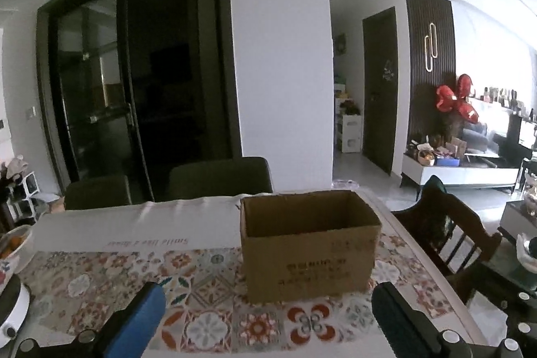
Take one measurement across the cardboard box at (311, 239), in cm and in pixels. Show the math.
Physical span ≈ 20.5 cm
Opposite edges: (307, 193), (316, 296)
Span in pixels = √((316 − 307)² + (296 − 193)²) = 103 px
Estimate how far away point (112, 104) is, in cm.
142.7
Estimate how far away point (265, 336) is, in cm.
38.8
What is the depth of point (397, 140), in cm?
255.0
